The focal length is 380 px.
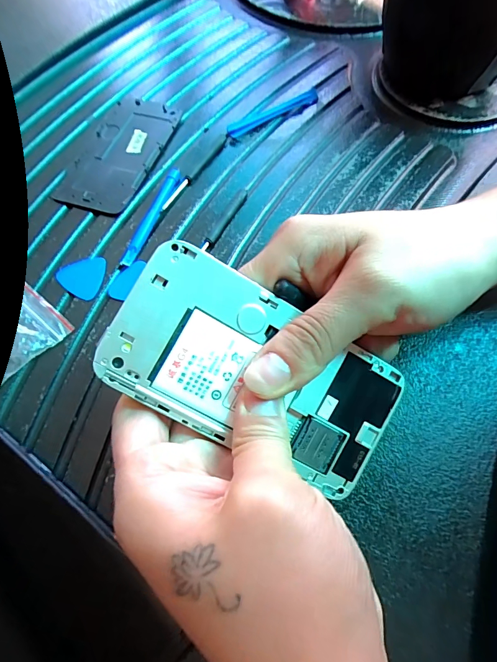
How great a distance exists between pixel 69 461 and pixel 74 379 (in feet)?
0.150

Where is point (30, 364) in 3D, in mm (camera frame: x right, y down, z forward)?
(-127, 19, 222)

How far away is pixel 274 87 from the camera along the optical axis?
327 millimetres

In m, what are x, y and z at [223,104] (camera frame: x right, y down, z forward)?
(-0.021, -0.193, 0.325)

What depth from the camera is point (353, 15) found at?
36.5 centimetres

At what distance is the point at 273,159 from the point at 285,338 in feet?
0.642

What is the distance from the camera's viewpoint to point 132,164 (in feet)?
0.945

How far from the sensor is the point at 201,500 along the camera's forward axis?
0.118 meters

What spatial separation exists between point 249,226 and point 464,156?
6.90 inches

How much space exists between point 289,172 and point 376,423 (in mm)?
196

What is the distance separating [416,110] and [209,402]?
11.54 inches

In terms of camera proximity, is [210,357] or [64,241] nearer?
[210,357]

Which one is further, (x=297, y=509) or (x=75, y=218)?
(x=75, y=218)

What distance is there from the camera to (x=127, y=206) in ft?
0.883

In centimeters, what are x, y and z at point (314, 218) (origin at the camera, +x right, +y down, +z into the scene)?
(2.7, -4.5, 15.5)

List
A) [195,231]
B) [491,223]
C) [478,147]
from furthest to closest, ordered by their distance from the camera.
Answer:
[478,147]
[195,231]
[491,223]

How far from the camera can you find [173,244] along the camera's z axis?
145 millimetres

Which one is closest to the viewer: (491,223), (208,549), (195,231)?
(208,549)

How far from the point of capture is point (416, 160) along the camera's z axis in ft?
0.913

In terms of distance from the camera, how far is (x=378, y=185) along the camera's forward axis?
0.269 meters

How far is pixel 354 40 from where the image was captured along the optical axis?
35.9 cm

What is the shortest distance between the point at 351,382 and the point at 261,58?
326mm
